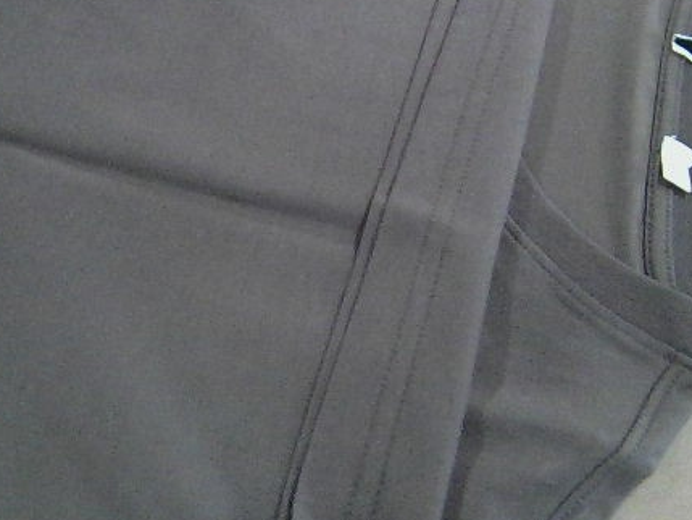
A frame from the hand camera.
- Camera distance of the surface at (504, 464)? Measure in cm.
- Depth: 21 cm.
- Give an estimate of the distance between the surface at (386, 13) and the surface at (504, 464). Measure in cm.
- approx 16 cm
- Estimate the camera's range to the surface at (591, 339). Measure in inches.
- Approximately 9 in.
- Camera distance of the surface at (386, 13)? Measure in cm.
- About 26 cm from the camera.
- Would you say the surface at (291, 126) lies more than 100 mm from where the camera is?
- yes
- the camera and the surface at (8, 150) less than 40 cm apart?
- yes
